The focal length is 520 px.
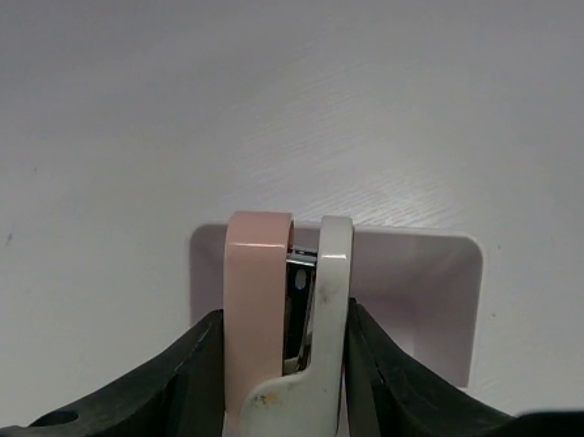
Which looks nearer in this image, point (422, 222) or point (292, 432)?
point (292, 432)

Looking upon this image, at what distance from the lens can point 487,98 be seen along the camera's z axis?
317 mm

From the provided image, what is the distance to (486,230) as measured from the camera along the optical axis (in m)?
0.295

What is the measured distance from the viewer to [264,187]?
0.313 metres

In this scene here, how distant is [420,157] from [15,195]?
251 millimetres

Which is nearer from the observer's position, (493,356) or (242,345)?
(242,345)

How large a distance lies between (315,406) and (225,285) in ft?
0.125

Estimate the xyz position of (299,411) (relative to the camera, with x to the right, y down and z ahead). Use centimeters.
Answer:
(0.2, 4.9, 12.8)

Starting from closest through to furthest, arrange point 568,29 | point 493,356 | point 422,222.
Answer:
point 493,356 → point 422,222 → point 568,29

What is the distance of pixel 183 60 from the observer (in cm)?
34.2

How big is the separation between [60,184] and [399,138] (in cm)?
21.0

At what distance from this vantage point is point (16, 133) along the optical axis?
338mm

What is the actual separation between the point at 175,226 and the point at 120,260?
3.8 centimetres

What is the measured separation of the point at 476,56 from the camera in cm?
32.6

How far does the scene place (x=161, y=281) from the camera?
0.993 feet

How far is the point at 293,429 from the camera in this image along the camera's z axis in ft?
0.421

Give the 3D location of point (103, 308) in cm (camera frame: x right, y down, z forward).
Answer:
(-11.0, 5.3, 30.1)
